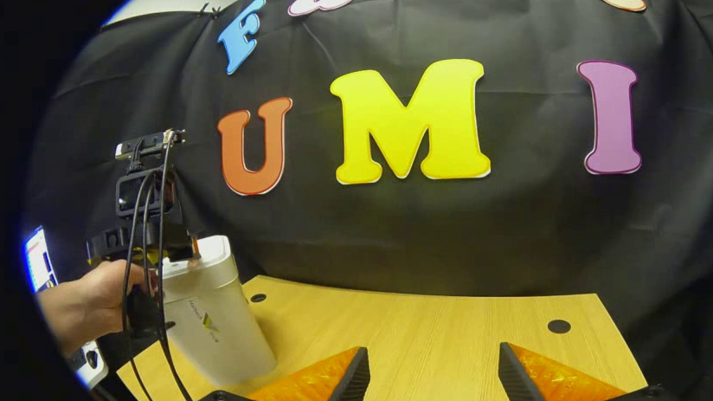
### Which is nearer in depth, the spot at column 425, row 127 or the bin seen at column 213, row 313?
The bin seen at column 213, row 313.

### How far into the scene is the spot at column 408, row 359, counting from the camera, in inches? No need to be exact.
18 in.

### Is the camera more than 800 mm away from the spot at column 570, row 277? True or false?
False.

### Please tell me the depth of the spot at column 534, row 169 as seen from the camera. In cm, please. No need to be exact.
48 cm.

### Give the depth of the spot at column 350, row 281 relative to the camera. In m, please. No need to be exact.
0.77 m.

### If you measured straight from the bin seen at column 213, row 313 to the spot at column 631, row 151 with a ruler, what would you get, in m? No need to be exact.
0.91 m.

